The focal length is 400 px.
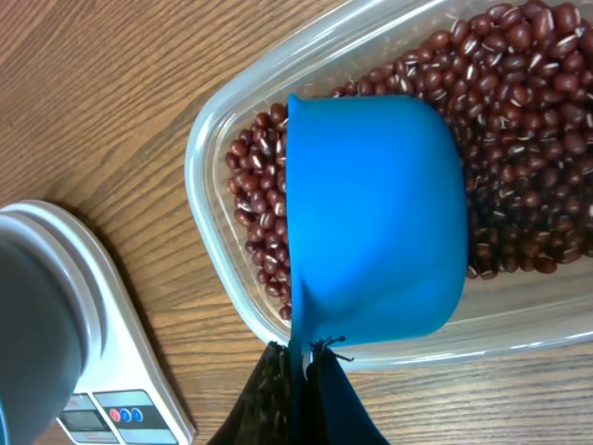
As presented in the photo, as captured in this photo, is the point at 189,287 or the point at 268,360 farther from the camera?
the point at 189,287

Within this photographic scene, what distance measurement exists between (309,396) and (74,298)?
249 mm

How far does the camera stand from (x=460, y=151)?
0.495 feet

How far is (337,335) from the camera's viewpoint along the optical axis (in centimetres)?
10.4

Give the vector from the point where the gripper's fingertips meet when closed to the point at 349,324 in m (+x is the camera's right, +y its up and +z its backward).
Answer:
(0.011, 0.008, -0.008)

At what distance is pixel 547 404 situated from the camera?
0.192 metres

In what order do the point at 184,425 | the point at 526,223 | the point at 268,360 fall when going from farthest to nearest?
the point at 184,425
the point at 526,223
the point at 268,360

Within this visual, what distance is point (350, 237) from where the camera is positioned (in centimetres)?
9.9

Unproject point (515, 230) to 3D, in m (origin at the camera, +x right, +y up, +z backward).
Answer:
(0.080, -0.003, -0.143)

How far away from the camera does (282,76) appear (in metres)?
0.132

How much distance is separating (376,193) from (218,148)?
7.6cm

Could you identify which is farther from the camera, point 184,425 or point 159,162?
point 184,425

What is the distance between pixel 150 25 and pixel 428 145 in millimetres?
197

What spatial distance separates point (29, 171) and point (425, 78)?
312mm

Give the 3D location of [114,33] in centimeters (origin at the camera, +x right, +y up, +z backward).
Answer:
(-11.1, 11.5, -24.6)

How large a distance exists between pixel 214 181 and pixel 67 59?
0.613ft

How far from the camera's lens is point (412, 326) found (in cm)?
11.0

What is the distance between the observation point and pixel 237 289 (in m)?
0.163

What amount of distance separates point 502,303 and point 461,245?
9.8 cm

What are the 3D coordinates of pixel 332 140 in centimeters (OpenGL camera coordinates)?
(1.0, 2.2, -10.5)

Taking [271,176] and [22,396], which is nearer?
[271,176]

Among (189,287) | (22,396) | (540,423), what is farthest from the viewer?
(189,287)

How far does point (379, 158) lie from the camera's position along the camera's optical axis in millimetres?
104

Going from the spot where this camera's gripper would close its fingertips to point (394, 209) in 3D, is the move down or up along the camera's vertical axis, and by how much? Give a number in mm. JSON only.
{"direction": "up", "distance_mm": 38}

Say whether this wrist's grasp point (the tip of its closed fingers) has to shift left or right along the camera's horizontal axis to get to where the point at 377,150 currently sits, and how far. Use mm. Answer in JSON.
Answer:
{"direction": "right", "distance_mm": 18}

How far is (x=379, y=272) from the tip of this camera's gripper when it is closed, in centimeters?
2.9

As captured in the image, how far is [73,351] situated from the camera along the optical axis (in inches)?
10.43
